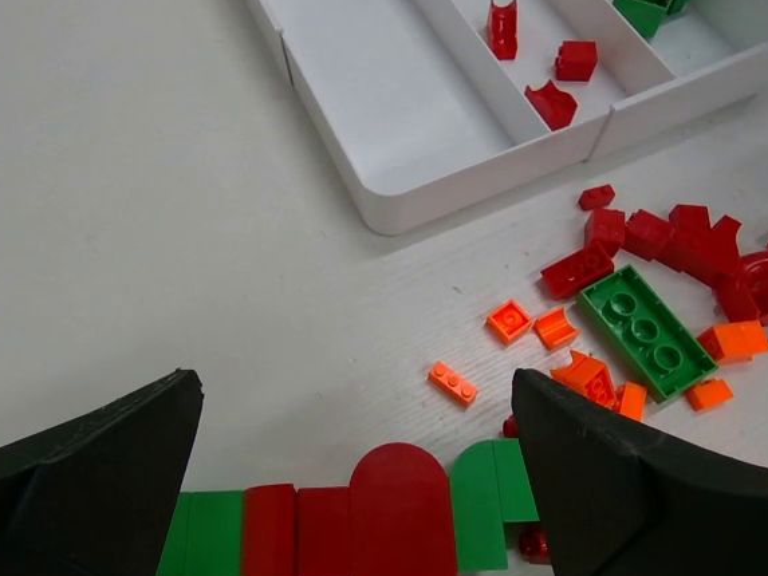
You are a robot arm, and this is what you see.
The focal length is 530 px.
Query: Should the camera pan left to bring the green lego at column 512, row 480 to the centre of the shot?
Result: No.
Query: Suppose someone rolled the green brick at column 670, row 362 directly at the green lego at column 512, row 480. Would it head toward the left or right of the photo?
Result: Left.
Query: If this photo were printed on thin paper and viewed from the back against a light, which side would the green brick at column 670, row 362 be on, right or left?
Result: Left.
